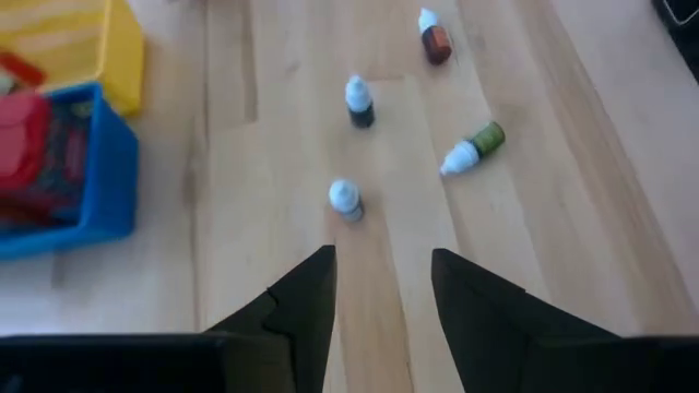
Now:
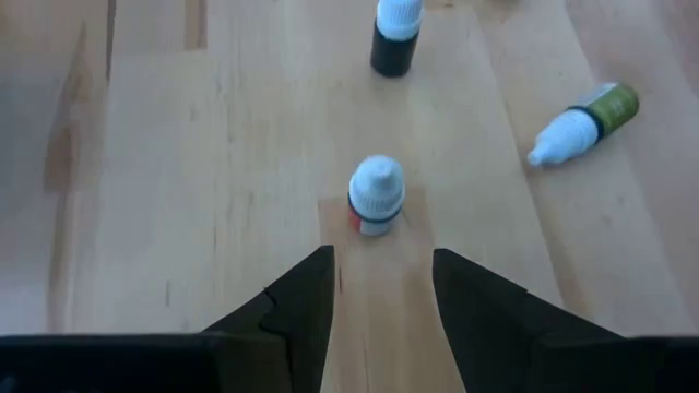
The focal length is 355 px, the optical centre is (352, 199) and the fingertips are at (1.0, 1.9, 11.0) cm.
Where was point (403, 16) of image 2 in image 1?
[359, 101]
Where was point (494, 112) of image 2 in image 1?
[425, 145]
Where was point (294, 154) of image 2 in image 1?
[308, 180]
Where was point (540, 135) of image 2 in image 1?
[445, 159]
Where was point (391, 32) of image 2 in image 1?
[355, 108]
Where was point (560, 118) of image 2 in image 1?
[456, 146]
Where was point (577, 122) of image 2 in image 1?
[465, 149]
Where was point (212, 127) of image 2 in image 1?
[264, 168]
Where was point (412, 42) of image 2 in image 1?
[368, 111]
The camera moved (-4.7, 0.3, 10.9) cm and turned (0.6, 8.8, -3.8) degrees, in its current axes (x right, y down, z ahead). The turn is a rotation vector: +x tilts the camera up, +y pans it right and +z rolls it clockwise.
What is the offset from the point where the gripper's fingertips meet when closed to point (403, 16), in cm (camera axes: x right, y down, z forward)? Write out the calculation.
In image 1: (359, 101)
Lens distortion: small
Corrected for the turn = (359, 101) rotated by (-0.6, -8.8, 3.8) degrees = (311, 103)
Disparity in x = 311 − 403 = -92 px
Pixels from centre = 311 − 352 = -41 px
Depth = (focal length × move right − pixels from centre × move ahead) / disparity = (355 × (-4.7) − (-41) × 10.9) / (-92) = (-1668.5 − (-446.9)) / (-92) = -1221.6 / (-92) = 13.3 cm
Right of the camera = (x − centre x) × depth / focal length = (403 − 352) × 13.3 / 355 = 1.9 cm
Down from the camera = (y − centre y) × depth / focal length = (16 − 199) × 13.3 / 355 = -6.9 cm
Offset = (right, down, depth) − fingertips = (1.9, -6.9, 13.3) − (1.0, 1.9, 11.0) = (0.9, -8.8, 2.3) cm
Would the fingertips close on that exact spot? no
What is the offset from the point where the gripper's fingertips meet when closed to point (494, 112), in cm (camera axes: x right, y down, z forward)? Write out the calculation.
In image 1: (425, 145)
Lens distortion: small
Corrected for the turn = (425, 145) rotated by (-0.6, -8.8, 3.8) degrees = (373, 153)
Disparity in x = 373 − 494 = -121 px
Pixels from centre = 373 − 352 = 21 px
Depth = (focal length × move right − pixels from centre × move ahead) / disparity = (355 × (-4.7) − 21 × 10.9) / (-121) = (-1668.5 − 228.9) / (-121) = -1897.4 / (-121) = 15.7 cm
Right of the camera = (x − centre x) × depth / focal length = (494 − 352) × 15.7 / 355 = 6.3 cm
Down from the camera = (y − centre y) × depth / focal length = (112 − 199) × 15.7 / 355 = -3.8 cm
Offset = (right, down, depth) − fingertips = (6.3, -3.8, 15.7) − (1.0, 1.9, 11.0) = (5.3, -5.7, 4.7) cm
Would the fingertips close on that exact spot? no
